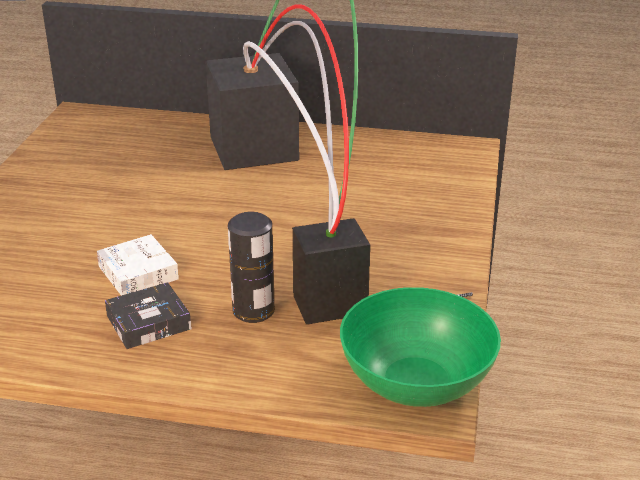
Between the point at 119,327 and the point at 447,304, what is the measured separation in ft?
1.29

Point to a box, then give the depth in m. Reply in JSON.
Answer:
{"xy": [137, 265], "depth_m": 1.282}

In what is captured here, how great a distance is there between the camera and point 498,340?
1.09 meters

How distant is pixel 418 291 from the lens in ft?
3.84

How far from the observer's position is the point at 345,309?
4.008 ft

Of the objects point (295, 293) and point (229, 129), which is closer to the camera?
point (295, 293)

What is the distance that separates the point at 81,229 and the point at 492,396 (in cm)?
100.0

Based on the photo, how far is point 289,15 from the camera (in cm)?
394.8

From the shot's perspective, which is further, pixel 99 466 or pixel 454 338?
pixel 99 466

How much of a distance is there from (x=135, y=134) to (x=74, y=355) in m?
0.58

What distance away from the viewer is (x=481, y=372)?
104.1cm

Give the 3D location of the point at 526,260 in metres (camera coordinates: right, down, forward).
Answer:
(0.516, 0.051, 2.466)

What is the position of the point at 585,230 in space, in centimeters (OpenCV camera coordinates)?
(69.5, -2.5, 258.5)

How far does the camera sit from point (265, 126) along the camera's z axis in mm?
1532

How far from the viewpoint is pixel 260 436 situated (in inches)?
76.37

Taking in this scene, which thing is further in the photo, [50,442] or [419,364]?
[50,442]

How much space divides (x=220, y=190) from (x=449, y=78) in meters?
0.42

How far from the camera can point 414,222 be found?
4.672 ft
